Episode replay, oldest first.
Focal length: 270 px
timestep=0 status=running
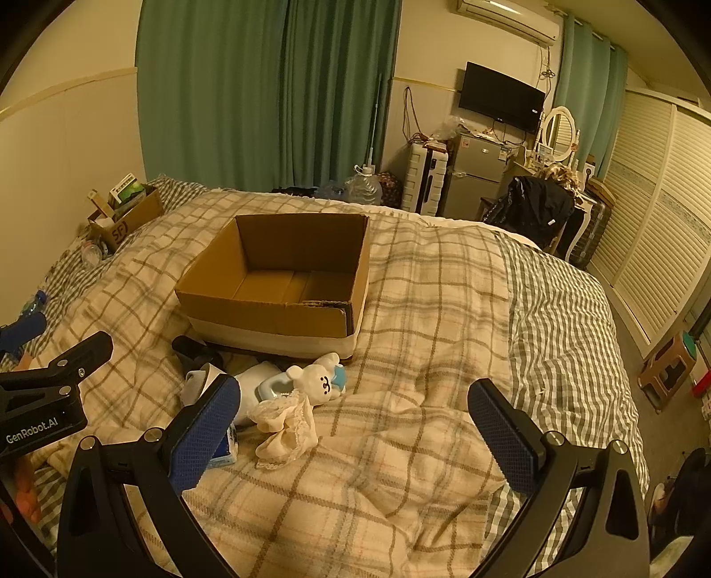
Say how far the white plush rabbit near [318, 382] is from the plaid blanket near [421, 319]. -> 0.18 m
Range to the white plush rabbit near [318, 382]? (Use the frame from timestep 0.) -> 0.27 m
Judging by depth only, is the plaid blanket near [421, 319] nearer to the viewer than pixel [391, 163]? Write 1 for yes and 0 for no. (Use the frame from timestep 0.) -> 1
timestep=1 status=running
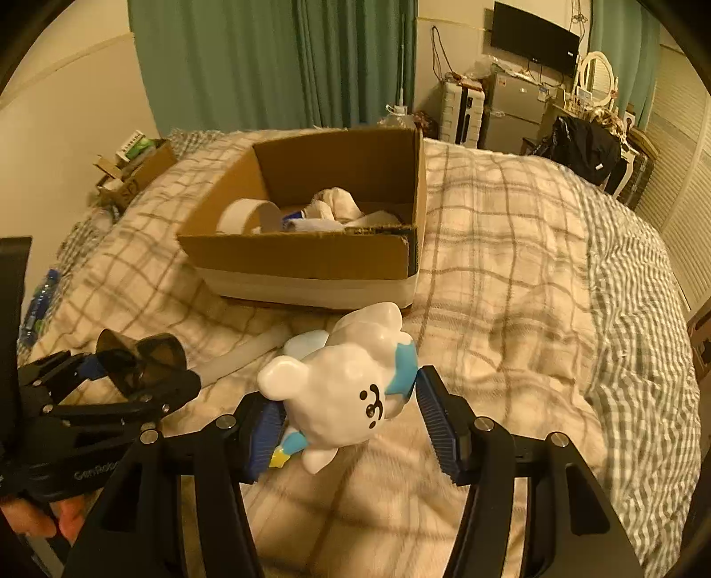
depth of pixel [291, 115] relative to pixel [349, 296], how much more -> 1.55 m
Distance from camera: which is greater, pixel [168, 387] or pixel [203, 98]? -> pixel [203, 98]
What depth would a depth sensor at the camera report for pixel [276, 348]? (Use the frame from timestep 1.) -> 0.26 m
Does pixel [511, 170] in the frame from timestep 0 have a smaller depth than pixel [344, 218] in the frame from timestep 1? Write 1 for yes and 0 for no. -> 0
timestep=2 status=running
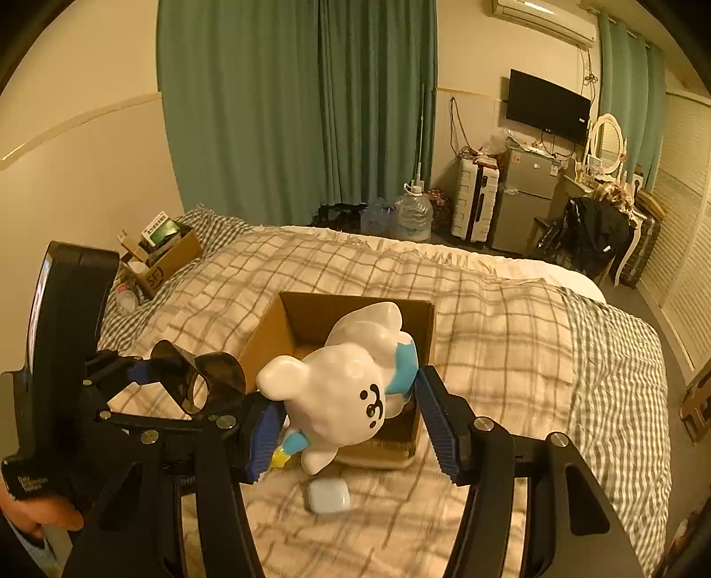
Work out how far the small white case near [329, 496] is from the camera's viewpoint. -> 0.26 m
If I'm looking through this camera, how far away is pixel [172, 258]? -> 0.59 m
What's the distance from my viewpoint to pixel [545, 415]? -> 0.29 m
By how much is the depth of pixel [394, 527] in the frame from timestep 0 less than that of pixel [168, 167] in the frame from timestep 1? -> 0.37 m
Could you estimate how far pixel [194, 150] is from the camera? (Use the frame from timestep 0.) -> 1.10 m
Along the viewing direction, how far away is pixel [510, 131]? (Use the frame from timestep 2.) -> 1.60 m
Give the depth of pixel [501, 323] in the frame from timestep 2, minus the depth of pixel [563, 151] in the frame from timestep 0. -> -1.26 m
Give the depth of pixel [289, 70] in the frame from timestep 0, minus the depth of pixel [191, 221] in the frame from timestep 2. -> 0.91 m
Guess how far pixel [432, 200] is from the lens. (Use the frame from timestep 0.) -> 1.92 m
